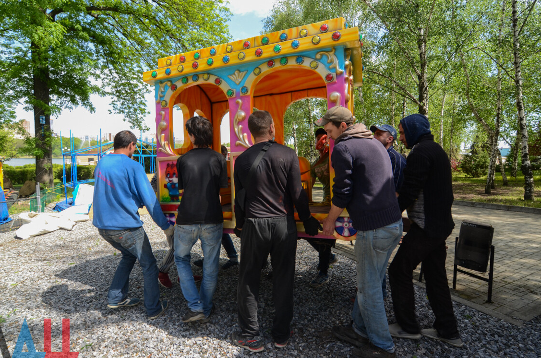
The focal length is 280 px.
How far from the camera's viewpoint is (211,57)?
3.35 m

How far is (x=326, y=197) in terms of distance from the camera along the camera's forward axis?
374 centimetres

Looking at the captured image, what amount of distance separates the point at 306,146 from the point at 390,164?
19036 mm

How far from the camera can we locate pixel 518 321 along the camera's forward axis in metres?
2.98

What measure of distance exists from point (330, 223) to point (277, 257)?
550mm

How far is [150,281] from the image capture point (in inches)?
121

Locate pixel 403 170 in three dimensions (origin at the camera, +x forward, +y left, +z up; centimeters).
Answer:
(260, -121, 8)

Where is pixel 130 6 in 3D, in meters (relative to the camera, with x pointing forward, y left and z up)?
(12.88, 6.49, 7.99)

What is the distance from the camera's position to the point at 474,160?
67.6ft

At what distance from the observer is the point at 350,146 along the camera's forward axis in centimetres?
227

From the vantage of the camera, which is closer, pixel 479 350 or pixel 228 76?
pixel 479 350

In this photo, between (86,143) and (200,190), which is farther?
(86,143)

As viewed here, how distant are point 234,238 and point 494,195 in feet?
38.7

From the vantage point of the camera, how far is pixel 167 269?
395cm

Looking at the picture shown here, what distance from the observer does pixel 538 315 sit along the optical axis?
3105mm

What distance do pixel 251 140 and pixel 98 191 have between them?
1.71 meters

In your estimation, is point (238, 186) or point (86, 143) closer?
point (238, 186)

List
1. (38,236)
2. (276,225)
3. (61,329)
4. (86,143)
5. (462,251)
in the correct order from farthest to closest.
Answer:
(86,143), (38,236), (462,251), (61,329), (276,225)

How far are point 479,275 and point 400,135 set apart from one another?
10.2 feet

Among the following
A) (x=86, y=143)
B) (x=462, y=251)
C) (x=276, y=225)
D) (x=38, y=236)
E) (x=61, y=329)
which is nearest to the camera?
(x=276, y=225)

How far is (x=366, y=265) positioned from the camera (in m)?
2.29

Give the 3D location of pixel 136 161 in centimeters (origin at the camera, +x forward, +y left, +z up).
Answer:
(302, 145, 18)

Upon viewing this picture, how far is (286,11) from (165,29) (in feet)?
27.9
